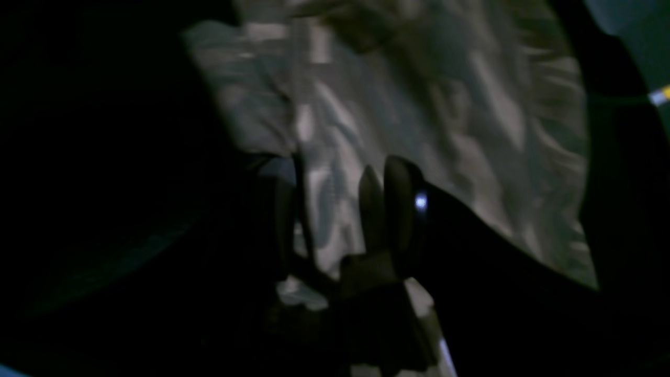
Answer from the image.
Along the camera's viewing axis, the spot at <202, 26> is 0.144 metres out.
Straight-line distance, the spot at <202, 26> to the spot at <188, 50>: 0.014 metres.
The estimated depth of the spot at <188, 50> from the camera is 0.142 metres.
